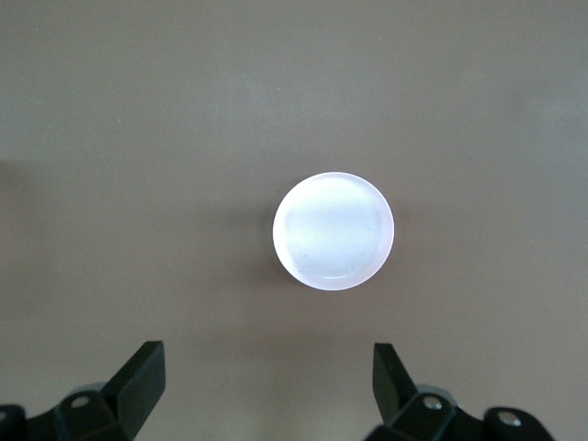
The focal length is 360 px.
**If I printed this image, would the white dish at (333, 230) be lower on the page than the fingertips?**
no

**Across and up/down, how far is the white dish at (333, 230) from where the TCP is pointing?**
2.8 in to the right and 0.1 in up

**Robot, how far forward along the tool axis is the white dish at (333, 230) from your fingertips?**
15.6 in

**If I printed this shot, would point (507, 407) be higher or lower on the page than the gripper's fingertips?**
lower

